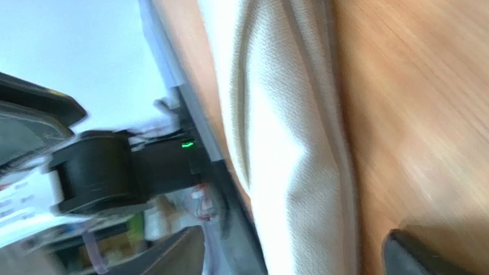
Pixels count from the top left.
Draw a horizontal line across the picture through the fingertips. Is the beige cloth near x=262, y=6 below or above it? above
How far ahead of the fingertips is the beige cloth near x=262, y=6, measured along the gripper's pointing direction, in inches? 2.3in
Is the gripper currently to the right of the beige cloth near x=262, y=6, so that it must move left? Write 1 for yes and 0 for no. 1
